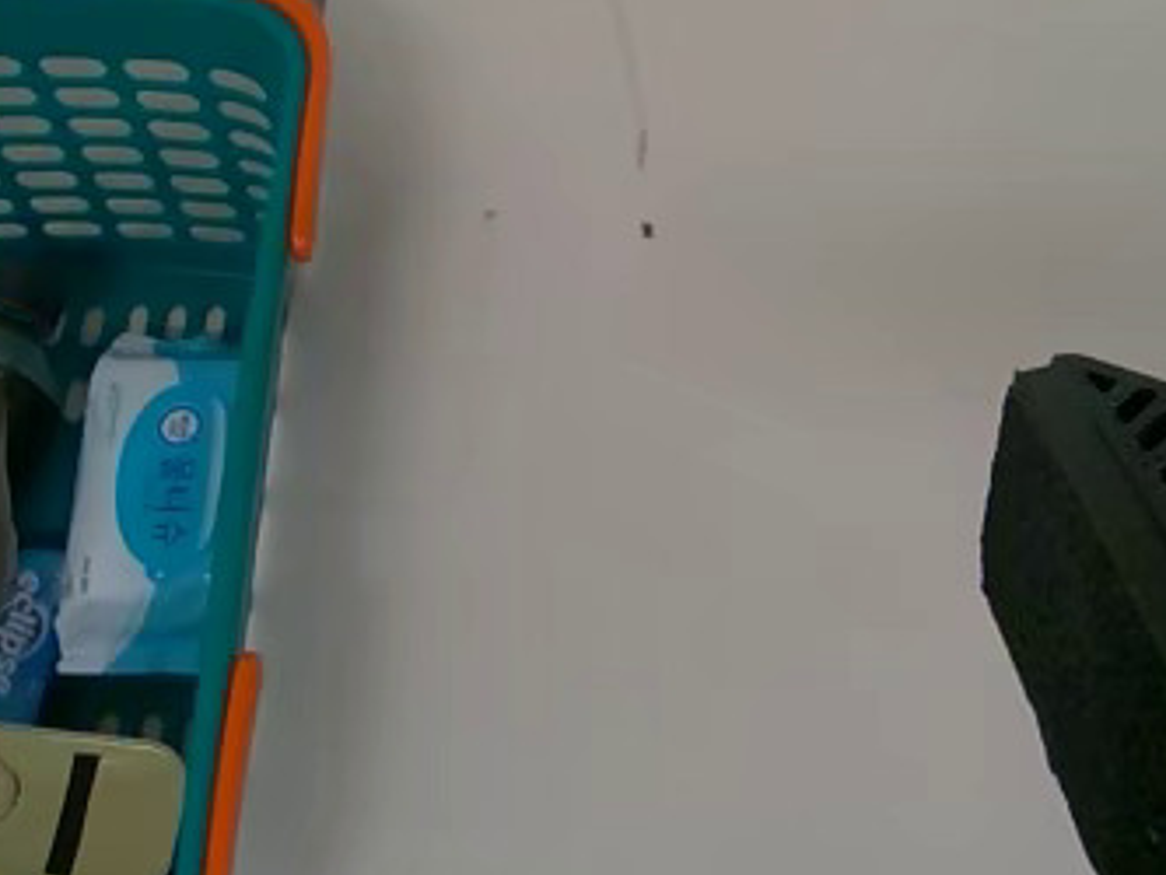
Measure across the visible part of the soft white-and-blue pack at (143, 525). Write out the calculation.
Actual size ≈ 13.8 cm
Opposite edges: (124, 673), (167, 340)
Apparent size = √((167 − 124)² + (673 − 340)²) = 336 px
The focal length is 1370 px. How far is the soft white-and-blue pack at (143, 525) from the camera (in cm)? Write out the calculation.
Distance = focal length × actual size ÷ apparent size = 1370 × 13.8 ÷ 336 = 56.3 cm
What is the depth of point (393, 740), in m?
0.423
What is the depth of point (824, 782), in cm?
41.9
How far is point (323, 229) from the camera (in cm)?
50.2
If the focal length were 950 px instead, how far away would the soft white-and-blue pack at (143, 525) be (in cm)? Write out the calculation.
Distance = focal length × actual size ÷ apparent size = 950 × 13.8 ÷ 336 = 39.0 cm
